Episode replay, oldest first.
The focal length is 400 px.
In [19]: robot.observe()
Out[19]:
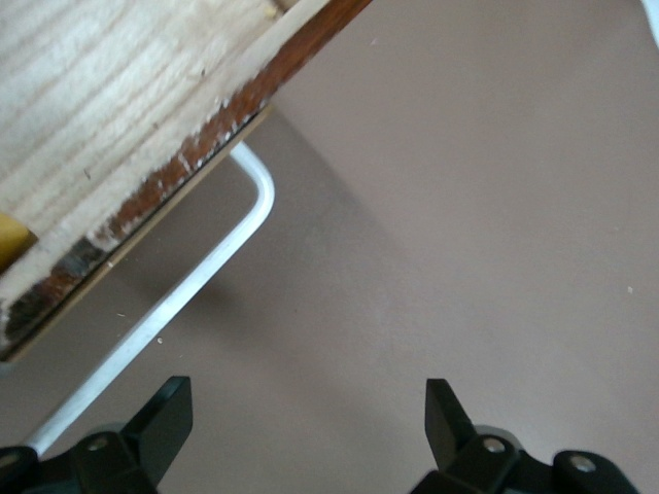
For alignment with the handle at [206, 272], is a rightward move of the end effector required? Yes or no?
no

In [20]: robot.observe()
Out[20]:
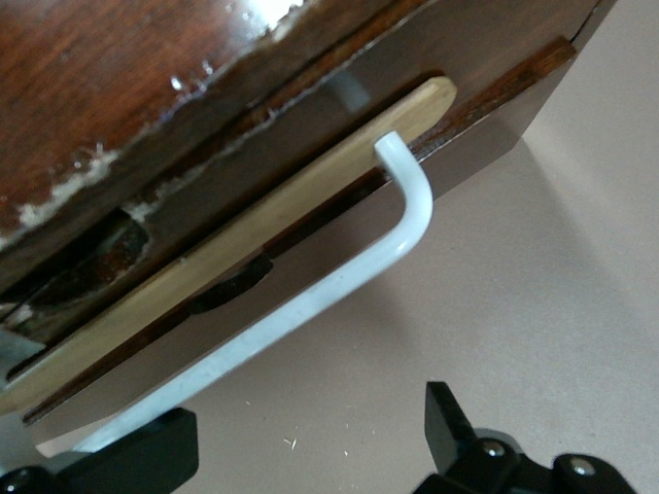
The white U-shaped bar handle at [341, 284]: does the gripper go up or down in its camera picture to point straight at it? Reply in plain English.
In my own camera frame, to point at the white U-shaped bar handle at [341, 284] I have to go up.

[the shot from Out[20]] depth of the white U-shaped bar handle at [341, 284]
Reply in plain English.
The white U-shaped bar handle at [341, 284] has a depth from the camera of 101 mm.

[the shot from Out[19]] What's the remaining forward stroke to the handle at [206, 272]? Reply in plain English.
Projected onto the approach axis, the distance from the fingertips to the handle at [206, 272] comes to 143 mm.

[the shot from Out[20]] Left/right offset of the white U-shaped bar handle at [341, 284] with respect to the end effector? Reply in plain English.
For the fingers to line up with the white U-shaped bar handle at [341, 284], the hand should shift 13 mm to the right.

